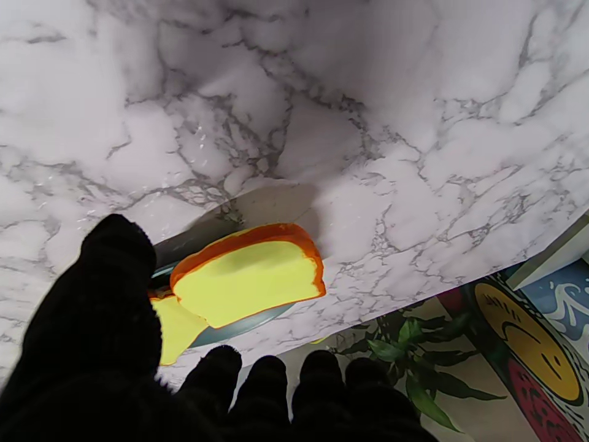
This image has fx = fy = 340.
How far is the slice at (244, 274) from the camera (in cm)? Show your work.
True size ~ 9.8 cm
Endpoints: (177, 296), (318, 252)
Size in the image = sqrt((318 - 177)**2 + (296 - 252)**2) = 148 px
Depth = focal length * true size / size in the image = 340 * 9.8 / 148 = 22.5 cm
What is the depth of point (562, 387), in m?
0.647
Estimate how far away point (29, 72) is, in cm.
11.9
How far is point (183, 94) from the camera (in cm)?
14.4
